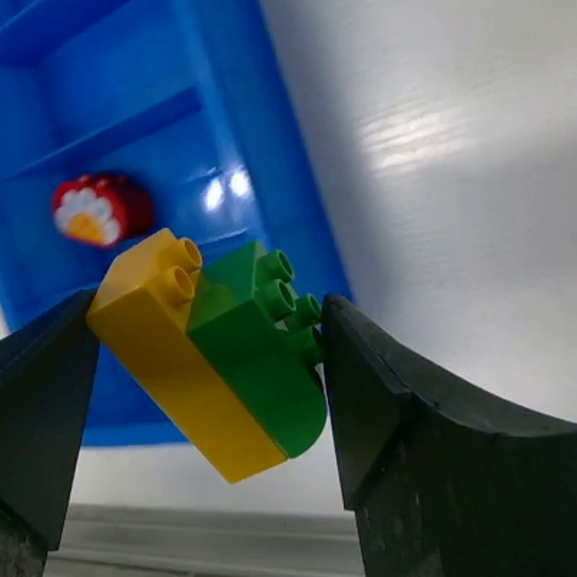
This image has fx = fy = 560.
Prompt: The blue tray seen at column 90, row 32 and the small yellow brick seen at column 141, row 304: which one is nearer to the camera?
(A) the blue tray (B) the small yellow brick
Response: B

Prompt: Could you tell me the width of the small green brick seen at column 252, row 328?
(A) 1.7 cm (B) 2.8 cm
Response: B

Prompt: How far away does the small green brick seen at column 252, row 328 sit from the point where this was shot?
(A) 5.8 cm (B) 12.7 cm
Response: B

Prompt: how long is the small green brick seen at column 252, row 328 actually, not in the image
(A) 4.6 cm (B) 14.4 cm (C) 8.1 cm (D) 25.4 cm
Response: A

